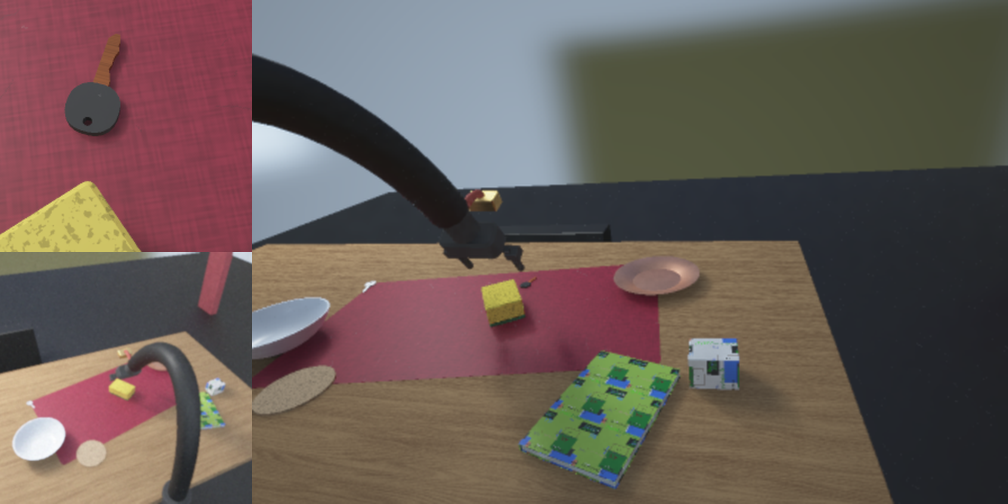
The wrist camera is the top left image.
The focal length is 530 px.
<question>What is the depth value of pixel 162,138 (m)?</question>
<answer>Looks like 0.22 m.</answer>
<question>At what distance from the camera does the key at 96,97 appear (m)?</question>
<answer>The camera is 0.22 m from the key at 96,97.</answer>
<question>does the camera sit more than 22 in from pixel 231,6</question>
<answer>No</answer>
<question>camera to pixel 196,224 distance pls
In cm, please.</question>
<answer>The depth is 20 cm.</answer>
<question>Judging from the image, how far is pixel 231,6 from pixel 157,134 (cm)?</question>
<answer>Looks like 7 cm.</answer>
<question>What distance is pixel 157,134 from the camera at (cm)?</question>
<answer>About 22 cm.</answer>
